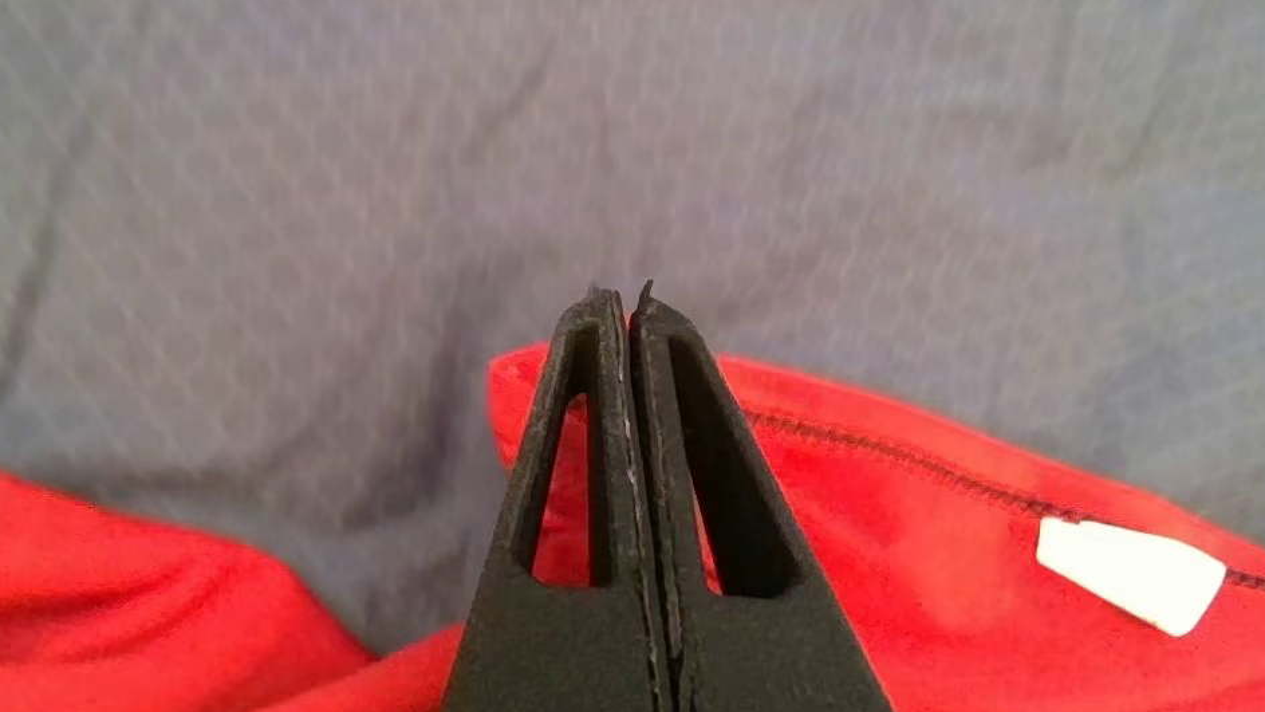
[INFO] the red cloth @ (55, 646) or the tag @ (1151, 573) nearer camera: the red cloth
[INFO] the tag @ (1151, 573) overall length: 3.6 centimetres
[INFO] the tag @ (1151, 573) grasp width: 1.5 centimetres
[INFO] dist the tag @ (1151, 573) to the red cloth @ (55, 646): 19.3 centimetres
